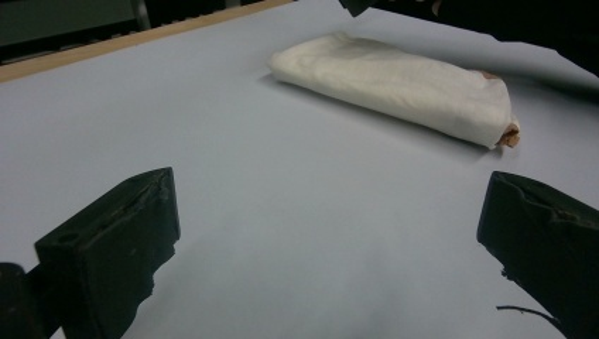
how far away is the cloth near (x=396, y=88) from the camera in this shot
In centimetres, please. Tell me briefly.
About 25.9 cm.
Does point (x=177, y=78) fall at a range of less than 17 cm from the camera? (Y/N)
N.
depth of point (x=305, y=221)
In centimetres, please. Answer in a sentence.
Its depth is about 17.8 cm.
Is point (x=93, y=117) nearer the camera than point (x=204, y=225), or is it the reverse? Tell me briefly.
Looks like point (x=204, y=225).
